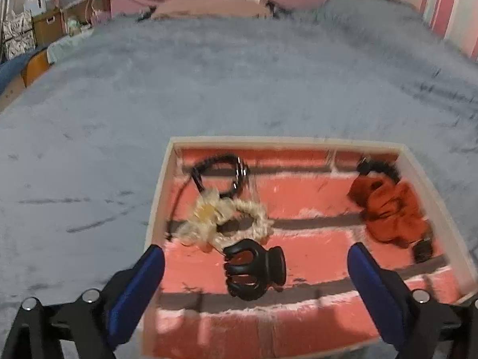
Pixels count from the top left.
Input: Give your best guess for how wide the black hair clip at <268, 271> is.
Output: about 4.7 cm
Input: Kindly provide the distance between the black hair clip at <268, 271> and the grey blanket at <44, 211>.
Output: about 28.4 cm
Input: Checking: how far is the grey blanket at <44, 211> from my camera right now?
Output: about 22.6 cm
